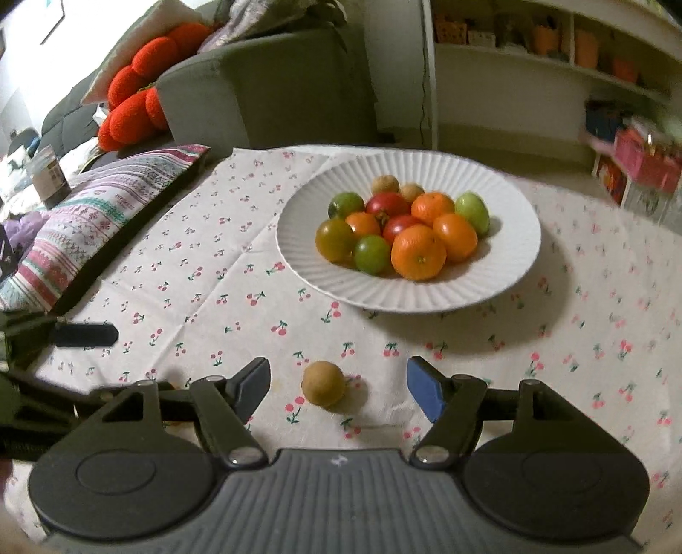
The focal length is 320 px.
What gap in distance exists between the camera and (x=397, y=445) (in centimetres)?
16.2

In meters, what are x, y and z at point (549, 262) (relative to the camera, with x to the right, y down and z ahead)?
(0.187, -0.024, 0.235)

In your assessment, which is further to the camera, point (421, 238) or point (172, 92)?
point (172, 92)

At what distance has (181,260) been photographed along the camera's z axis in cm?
31.4

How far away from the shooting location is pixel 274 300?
9.97 inches

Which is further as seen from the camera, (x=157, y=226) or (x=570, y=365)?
(x=157, y=226)

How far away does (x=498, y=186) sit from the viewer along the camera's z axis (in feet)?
0.82

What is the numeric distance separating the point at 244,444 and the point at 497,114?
4.417 feet

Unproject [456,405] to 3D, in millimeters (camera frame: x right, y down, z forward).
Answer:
(31, 31, 76)

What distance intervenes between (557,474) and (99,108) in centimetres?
129.2

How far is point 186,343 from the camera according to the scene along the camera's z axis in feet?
0.77

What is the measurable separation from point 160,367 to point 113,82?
2.627ft

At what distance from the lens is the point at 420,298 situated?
0.617ft

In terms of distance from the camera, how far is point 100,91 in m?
0.54

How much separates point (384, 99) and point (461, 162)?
99.4cm

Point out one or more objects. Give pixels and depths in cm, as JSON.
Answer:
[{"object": "white ribbed plate", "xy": [503, 273], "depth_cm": 18.9}, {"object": "striped patterned cushion", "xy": [85, 230], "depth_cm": 31.7}]

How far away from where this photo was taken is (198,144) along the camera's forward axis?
19.47 inches

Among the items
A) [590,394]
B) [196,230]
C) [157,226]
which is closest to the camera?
[590,394]
